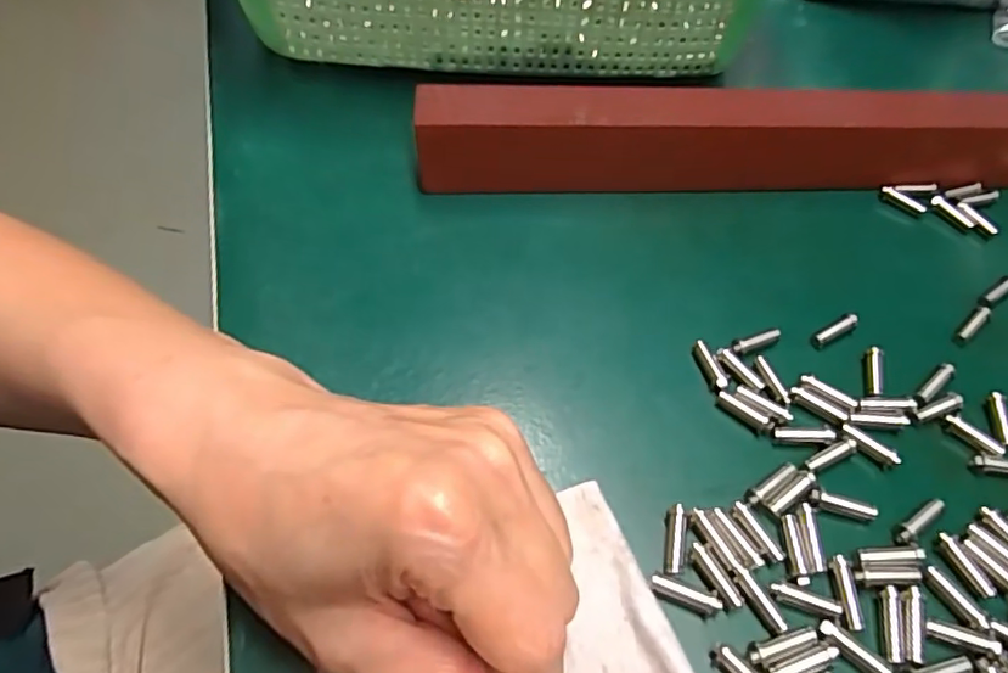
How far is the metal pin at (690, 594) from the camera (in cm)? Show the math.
Endpoints: (649, 580), (722, 611)
Actual size ≈ 2.3 cm
Apparent size = sqrt((722 - 649)^2 + (611 - 580)^2) = 79 px
Focal length ≈ 690 px
Depth = focal length * actual size / apparent size = 690 * 2.3 / 79 = 20.1 cm
